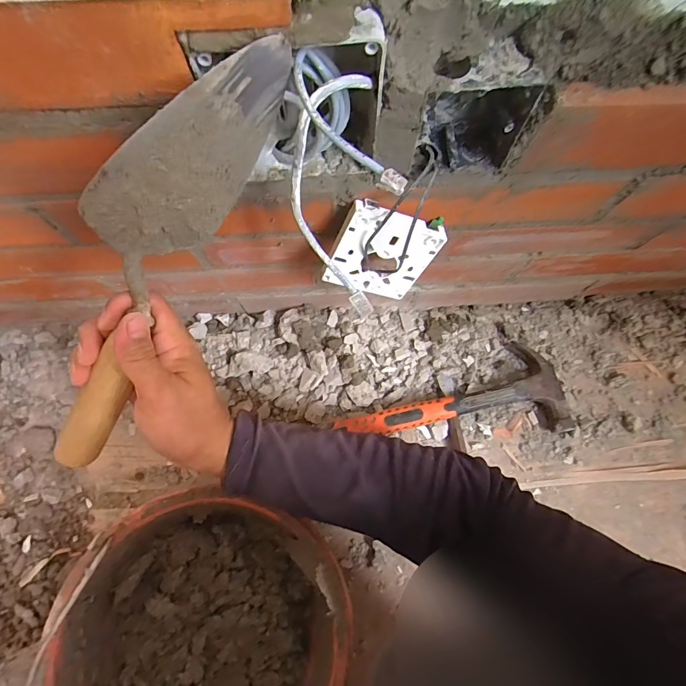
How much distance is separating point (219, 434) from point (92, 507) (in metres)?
0.355

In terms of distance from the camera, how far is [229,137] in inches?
9.00

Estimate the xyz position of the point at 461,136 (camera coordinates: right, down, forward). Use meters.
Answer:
(0.092, -0.160, 0.305)

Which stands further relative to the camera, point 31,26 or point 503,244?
point 503,244

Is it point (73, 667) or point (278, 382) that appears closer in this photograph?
point (73, 667)

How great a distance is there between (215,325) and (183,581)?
12.39 inches

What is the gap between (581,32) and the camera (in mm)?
232

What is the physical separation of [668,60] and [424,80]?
158 millimetres

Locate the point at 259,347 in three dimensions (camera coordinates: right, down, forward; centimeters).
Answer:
(-11.5, 0.7, 54.5)

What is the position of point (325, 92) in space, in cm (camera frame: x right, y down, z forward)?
(-0.9, -13.8, 21.7)

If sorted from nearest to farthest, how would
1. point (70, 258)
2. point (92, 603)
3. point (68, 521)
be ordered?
point (92, 603), point (70, 258), point (68, 521)

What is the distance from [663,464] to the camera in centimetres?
51.6

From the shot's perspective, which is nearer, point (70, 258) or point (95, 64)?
point (95, 64)

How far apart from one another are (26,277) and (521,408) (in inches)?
23.89

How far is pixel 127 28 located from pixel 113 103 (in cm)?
4.8

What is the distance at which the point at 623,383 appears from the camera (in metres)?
0.534

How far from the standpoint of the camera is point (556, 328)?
0.558m

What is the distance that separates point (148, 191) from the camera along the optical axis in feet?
0.763

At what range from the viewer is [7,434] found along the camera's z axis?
20.27 inches

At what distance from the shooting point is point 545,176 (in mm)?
310

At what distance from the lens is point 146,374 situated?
24.5 centimetres

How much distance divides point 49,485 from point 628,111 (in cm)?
69.1

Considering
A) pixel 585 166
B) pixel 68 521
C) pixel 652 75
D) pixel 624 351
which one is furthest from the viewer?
pixel 624 351
